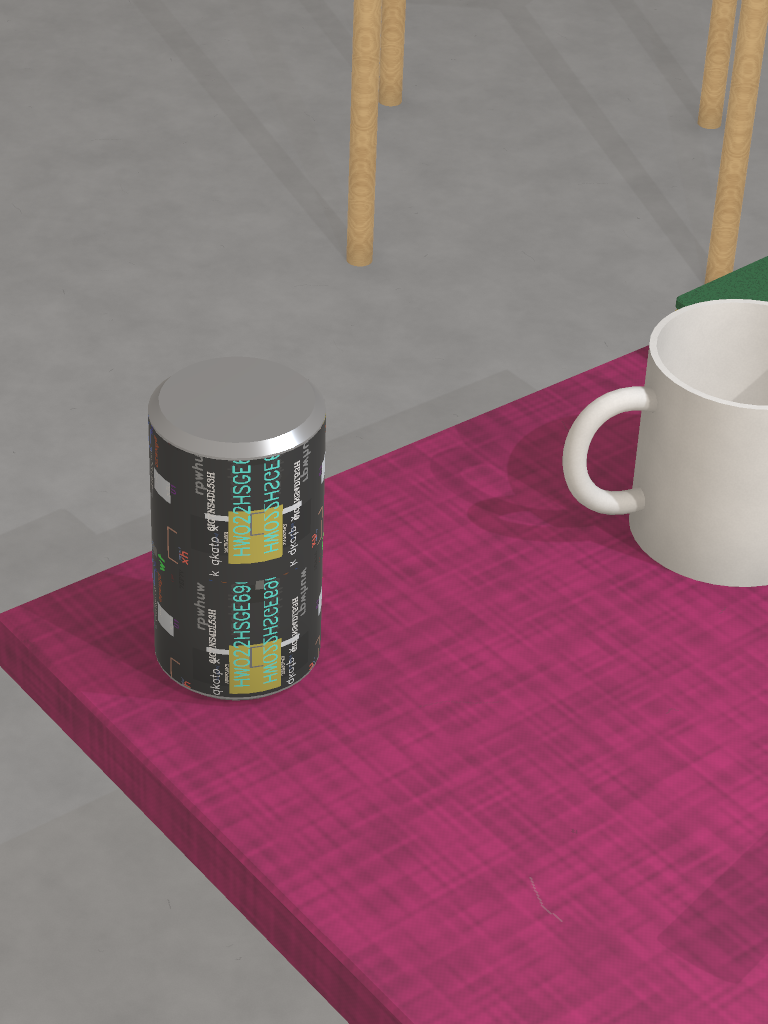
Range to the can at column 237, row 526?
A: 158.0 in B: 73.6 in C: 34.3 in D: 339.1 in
C
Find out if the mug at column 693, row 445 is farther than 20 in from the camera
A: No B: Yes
B
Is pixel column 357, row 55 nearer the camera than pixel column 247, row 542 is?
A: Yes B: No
B
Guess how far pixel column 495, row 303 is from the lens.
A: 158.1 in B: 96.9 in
B
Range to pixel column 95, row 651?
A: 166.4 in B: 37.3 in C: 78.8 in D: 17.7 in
B
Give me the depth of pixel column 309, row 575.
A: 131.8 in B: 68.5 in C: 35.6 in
C
